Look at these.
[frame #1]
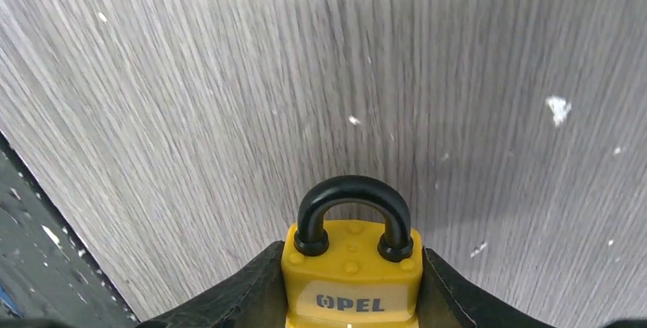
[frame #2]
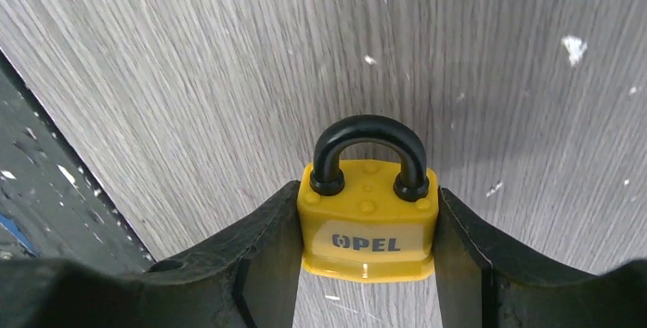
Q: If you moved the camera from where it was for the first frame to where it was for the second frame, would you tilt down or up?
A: down
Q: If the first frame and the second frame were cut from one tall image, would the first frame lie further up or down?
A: up
